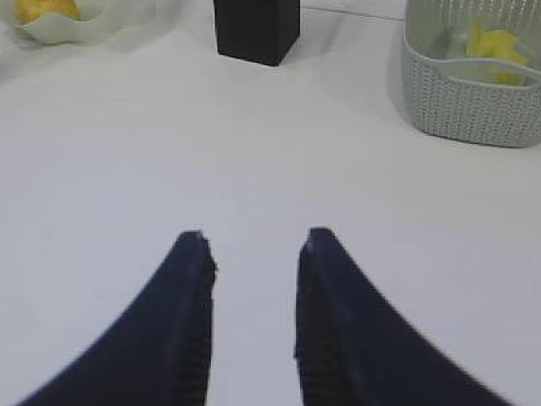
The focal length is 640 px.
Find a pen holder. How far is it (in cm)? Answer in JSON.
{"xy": [258, 13], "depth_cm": 66.0}
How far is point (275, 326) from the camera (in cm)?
45.3
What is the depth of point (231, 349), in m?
0.44
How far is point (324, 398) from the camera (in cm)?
9.1
